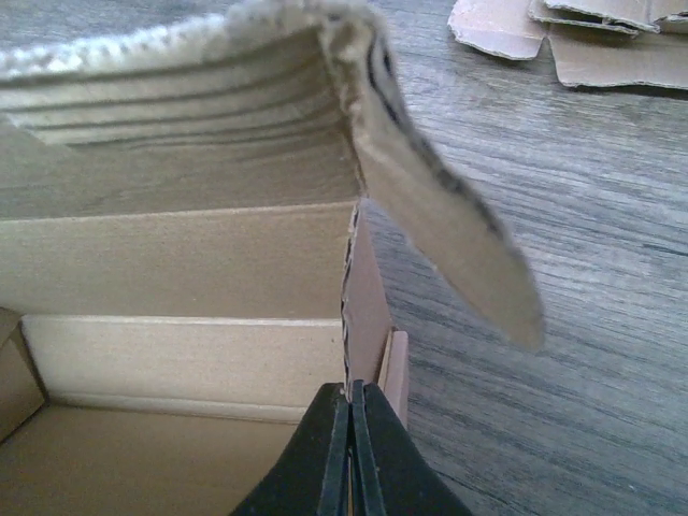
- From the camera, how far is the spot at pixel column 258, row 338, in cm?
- 16.3 cm.
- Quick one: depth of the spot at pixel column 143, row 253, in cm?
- 13.4 cm.
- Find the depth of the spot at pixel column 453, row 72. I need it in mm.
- 255 mm.
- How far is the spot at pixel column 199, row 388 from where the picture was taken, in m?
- 0.179 m.
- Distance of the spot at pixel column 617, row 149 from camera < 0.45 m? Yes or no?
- Yes.
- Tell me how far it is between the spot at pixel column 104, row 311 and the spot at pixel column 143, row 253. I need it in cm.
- 5.7 cm.
